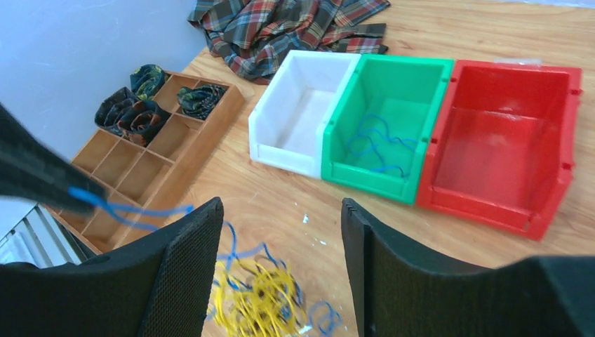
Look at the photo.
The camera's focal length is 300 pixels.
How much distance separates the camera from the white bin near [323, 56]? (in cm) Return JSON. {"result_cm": 45.0}
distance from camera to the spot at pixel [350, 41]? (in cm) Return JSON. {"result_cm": 54.2}
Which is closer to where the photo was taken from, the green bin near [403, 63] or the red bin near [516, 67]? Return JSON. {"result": "red bin"}
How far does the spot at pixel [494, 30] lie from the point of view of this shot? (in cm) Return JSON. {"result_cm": 46.8}
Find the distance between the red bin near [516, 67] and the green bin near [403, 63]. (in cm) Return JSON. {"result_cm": 12.3}
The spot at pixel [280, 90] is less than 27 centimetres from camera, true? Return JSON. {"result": false}
